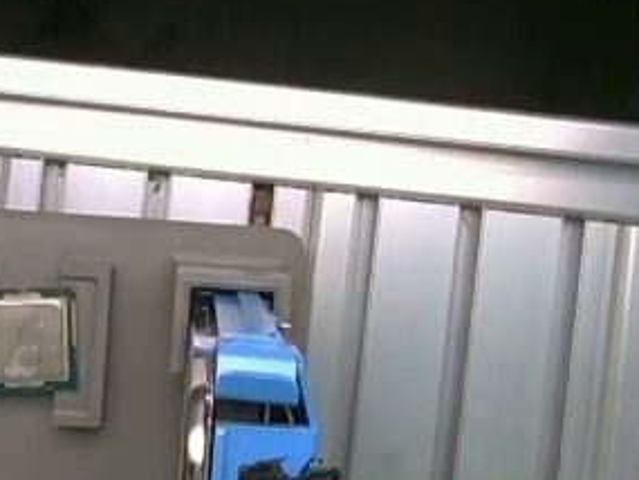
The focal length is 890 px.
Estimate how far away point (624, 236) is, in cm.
33.8
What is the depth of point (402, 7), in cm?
114.3
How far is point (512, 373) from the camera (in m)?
0.336
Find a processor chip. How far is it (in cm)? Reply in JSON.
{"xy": [25, 326], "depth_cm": 31.6}
